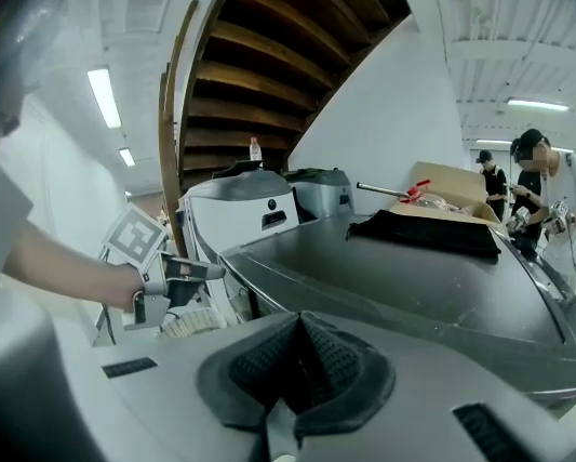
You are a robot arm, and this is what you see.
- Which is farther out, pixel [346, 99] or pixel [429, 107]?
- Pixel [346, 99], I'd say.
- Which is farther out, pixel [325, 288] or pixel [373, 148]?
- Pixel [373, 148], I'd say.
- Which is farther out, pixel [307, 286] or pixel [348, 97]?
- Pixel [348, 97], I'd say.
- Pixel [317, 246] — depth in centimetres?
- 35.3 centimeters.
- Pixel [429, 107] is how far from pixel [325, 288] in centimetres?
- Roughly 158.2 centimeters in a straight line.
